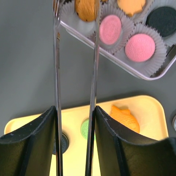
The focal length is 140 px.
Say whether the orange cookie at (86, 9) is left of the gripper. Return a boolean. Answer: False
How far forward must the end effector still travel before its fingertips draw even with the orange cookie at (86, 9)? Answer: 6.4 inches.
